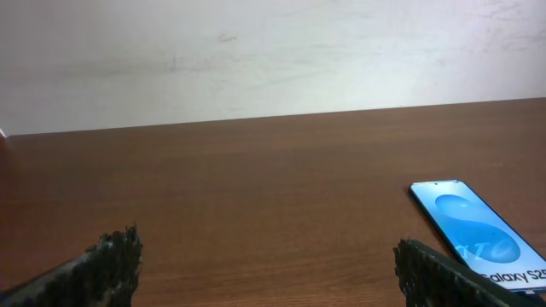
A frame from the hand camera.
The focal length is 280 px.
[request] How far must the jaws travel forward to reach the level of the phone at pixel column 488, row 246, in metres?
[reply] Roughly 0.144 metres.
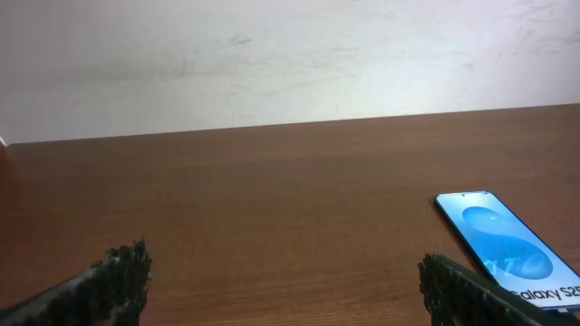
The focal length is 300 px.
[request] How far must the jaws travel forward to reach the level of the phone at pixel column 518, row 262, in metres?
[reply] Roughly 0.144 metres.
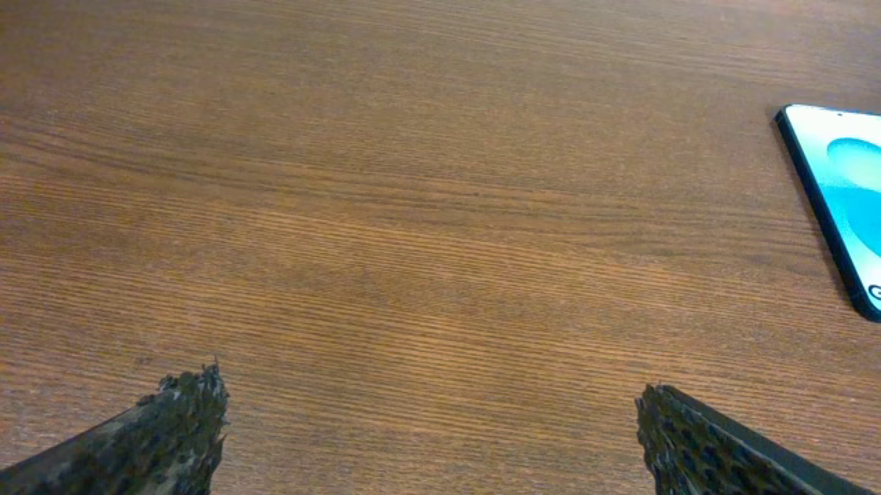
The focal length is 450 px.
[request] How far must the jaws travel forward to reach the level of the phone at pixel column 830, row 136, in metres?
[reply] Roughly 0.215 metres.
